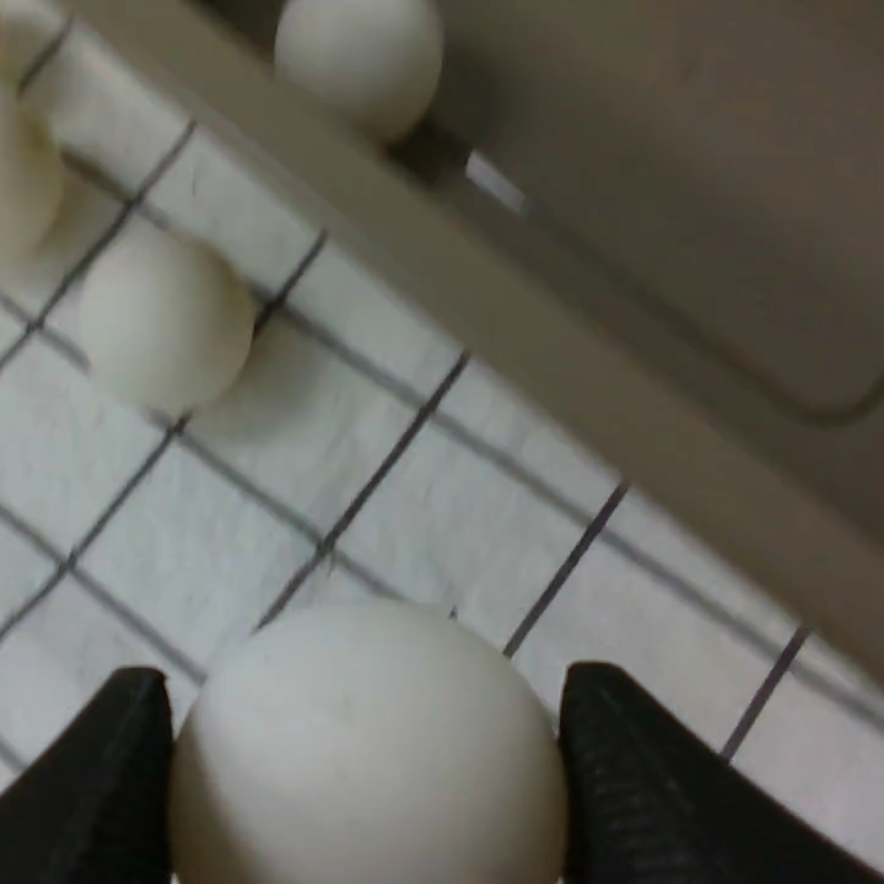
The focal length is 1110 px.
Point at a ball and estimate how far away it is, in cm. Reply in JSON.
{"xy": [371, 769], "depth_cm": 9.5}
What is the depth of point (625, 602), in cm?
24.7
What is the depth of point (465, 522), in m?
0.256
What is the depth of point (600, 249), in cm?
27.2
